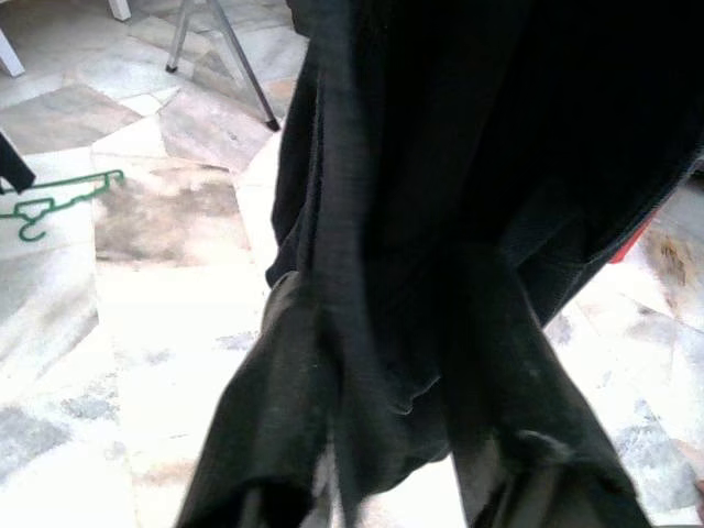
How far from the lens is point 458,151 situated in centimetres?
7.8

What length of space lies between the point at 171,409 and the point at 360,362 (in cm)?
75.5

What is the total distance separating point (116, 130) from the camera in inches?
42.26

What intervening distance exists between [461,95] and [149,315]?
856 millimetres

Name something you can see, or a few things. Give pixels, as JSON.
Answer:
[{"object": "black cloth garment", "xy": [440, 276]}]

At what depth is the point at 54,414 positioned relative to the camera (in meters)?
0.70

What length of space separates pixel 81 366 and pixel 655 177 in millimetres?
870

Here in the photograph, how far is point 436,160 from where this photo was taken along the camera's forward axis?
0.08 metres

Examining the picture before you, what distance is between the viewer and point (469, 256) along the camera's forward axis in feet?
0.27

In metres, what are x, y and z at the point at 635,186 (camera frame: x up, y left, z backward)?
(0.015, -0.053, -0.085)

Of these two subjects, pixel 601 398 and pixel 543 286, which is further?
pixel 601 398

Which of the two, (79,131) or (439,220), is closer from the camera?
(439,220)

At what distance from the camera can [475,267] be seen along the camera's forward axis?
0.258 ft

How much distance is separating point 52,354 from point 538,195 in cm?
88.5

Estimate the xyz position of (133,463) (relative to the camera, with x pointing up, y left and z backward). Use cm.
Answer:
(-30.7, 34.4, -67.4)

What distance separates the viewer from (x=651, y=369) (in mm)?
898

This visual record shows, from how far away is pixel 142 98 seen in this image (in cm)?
115.0

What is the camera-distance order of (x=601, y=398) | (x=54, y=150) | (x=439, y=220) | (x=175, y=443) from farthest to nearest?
(x=54, y=150) → (x=601, y=398) → (x=175, y=443) → (x=439, y=220)
